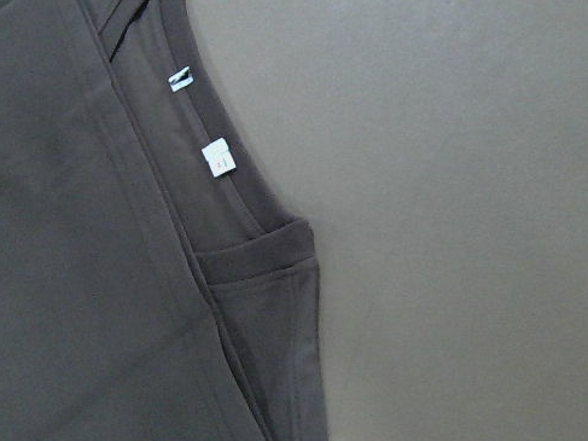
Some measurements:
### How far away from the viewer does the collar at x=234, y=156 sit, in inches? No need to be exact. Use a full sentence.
The distance from the camera to the collar at x=234, y=156 is 11 in.

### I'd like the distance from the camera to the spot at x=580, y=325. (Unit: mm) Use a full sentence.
Along the camera's viewing axis, the spot at x=580, y=325 is 219 mm out.

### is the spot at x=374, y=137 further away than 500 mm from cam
no

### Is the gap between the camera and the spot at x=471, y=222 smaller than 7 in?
no

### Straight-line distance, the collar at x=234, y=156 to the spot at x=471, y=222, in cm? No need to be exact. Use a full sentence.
From the collar at x=234, y=156 to the spot at x=471, y=222 it is 12 cm.

